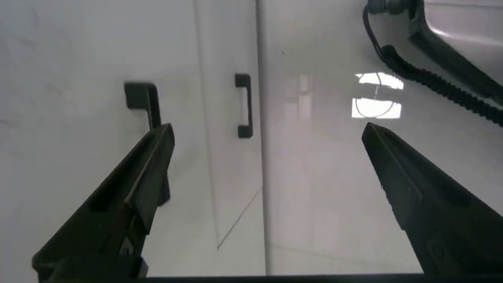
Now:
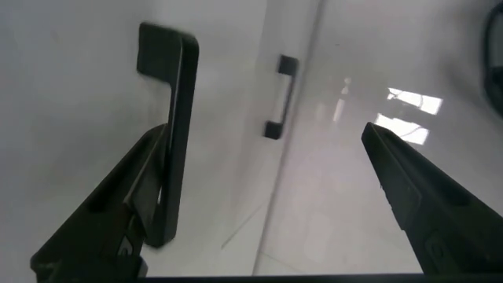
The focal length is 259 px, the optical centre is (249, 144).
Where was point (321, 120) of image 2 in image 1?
[291, 115]
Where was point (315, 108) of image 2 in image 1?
[284, 106]
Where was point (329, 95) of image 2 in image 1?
[292, 93]
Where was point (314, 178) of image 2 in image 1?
[298, 163]
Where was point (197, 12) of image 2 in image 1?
[174, 59]
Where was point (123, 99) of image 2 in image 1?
[145, 120]
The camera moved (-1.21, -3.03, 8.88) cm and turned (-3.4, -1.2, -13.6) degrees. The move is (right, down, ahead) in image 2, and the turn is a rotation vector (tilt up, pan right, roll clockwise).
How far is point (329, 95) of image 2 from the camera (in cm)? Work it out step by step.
Match in image 1: (292, 93)
Lens distortion: small
With the camera's turn undone = (292, 93) rotated by (3.4, 1.2, 13.6) degrees = (311, 89)
Disparity in x = 311 - 329 = -18 px
Pixels from centre = 311 - 249 = 62 px
Depth = (focal length · move right - pixels from centre · move ahead) / disparity = (259 · (-1.21) - 62 · 8.88) / (-18) = (-313.39 - 550.56) / (-18) = -863.95 / (-18) = 48.0 cm
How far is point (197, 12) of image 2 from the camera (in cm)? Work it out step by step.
Match in image 1: (174, 59)
Lens distortion: small
With the camera's turn undone = (174, 59) rotated by (3.4, 1.2, 13.6) degrees = (202, 27)
Disparity in y = 27 - 12 = 15 px
Pixels from centre = 27 - 144 = -117 px
Depth = (focal length · move down - pixels from centre · move ahead) / disparity = (259 · (-3.03) - (-117) · 8.88) / 15 = (-784.77 - (-1038.96)) / 15 = 254.19 / 15 = 16.9 cm
